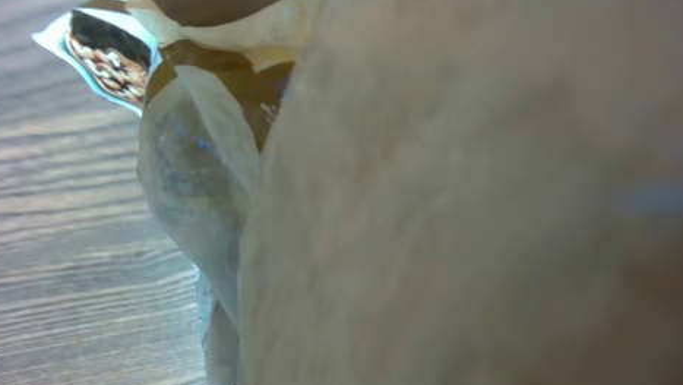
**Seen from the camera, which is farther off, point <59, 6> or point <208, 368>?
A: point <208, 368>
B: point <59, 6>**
A

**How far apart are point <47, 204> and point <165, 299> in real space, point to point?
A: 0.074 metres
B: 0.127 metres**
A

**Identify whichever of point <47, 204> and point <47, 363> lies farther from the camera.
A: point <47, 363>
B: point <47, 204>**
A

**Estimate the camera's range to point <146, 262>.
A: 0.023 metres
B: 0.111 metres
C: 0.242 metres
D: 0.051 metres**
C

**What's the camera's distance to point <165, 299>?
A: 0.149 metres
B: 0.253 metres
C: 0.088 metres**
B

